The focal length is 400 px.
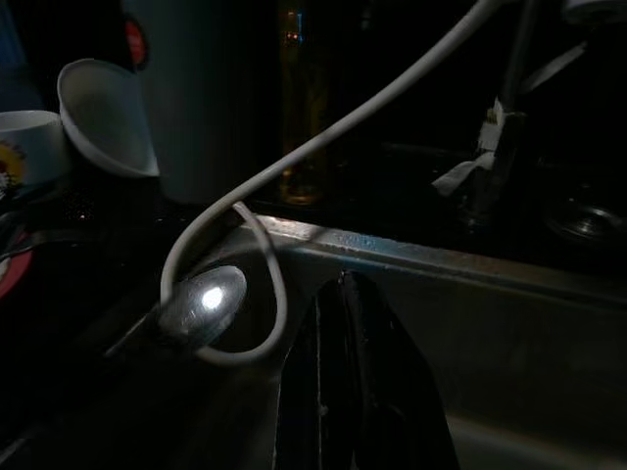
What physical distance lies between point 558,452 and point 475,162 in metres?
0.303

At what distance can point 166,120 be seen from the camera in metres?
0.367

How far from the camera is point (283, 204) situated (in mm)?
423

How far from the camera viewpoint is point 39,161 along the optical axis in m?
0.383

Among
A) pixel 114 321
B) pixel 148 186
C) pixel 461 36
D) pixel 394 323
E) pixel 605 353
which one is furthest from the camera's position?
pixel 148 186

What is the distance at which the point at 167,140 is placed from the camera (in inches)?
14.89

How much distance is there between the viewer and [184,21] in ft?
1.043

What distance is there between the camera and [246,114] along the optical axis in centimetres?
38.2

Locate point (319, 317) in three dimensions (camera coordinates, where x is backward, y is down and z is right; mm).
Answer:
(-81, 19, 1)

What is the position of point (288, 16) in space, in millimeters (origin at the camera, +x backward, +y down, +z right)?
(-335, -182, -21)

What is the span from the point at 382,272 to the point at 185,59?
26.2 cm

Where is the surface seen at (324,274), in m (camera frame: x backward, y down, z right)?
(-0.402, 0.048, 0.011)

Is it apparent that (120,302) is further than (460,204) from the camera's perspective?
No

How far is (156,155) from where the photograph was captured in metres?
0.405

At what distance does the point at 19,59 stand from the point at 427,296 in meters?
0.544

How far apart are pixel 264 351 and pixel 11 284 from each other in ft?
0.599

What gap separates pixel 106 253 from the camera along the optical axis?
332mm

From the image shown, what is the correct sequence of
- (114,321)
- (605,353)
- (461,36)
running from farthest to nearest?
(605,353)
(114,321)
(461,36)

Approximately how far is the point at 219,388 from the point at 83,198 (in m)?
0.248

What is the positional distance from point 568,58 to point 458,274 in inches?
7.97

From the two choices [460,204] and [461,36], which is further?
[460,204]

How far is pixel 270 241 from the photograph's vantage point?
40.5 cm

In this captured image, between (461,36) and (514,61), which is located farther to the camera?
(514,61)
